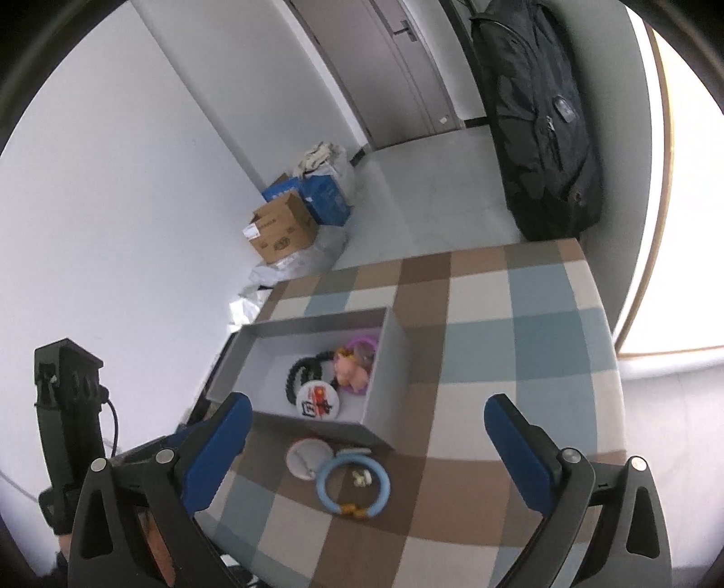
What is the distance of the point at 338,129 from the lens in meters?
1.938

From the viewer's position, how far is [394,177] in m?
1.645

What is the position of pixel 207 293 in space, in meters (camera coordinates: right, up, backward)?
(-0.677, 0.088, -1.032)

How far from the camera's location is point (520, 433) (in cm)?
7.3

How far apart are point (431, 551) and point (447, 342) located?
175 millimetres

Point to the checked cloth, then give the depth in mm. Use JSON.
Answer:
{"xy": [520, 334], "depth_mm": 213}

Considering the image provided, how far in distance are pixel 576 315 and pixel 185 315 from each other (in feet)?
3.871

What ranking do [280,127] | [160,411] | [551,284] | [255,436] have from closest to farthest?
[551,284] → [255,436] → [160,411] → [280,127]

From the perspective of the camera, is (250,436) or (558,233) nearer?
(250,436)

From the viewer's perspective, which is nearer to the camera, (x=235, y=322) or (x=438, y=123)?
(x=235, y=322)

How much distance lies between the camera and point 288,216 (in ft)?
3.525

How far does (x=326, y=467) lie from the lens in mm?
197

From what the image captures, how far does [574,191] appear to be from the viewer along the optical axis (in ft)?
0.952

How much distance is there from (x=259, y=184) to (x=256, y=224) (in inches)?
14.96

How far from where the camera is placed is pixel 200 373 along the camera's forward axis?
3.231 ft

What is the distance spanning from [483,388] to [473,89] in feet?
7.810

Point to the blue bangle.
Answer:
[353, 487]

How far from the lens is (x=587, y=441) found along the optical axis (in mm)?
132

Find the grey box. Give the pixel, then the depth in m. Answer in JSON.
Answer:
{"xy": [378, 427], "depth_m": 0.175}

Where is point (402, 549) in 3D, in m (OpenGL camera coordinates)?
(0.023, -0.162, -0.141)
